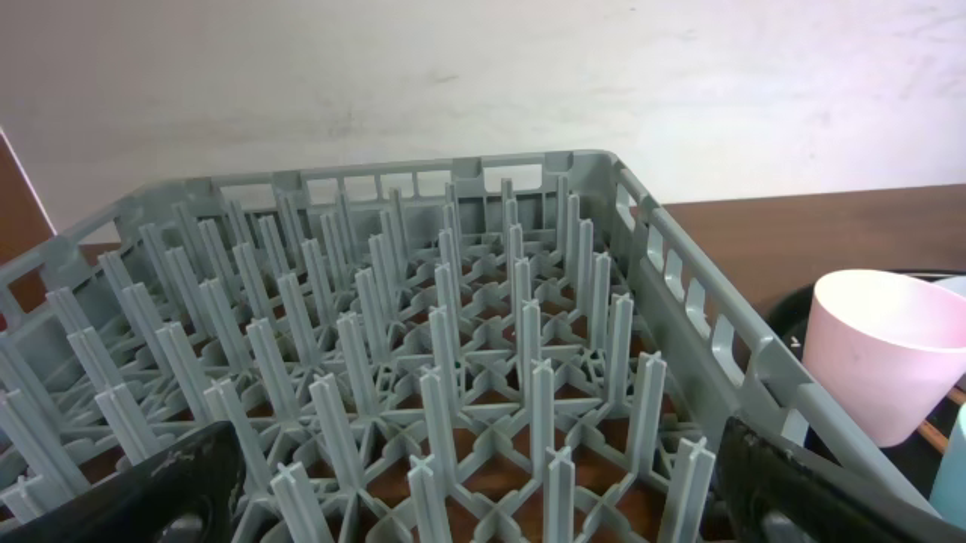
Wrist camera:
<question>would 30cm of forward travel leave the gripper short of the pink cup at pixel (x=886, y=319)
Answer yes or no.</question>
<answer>no</answer>
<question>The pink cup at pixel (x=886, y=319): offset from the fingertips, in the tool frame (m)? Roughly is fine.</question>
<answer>right 0.24m, then down 0.08m, then forward 0.18m</answer>
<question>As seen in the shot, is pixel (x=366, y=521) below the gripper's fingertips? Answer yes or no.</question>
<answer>yes</answer>
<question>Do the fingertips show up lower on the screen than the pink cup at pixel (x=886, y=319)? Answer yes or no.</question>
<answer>yes</answer>
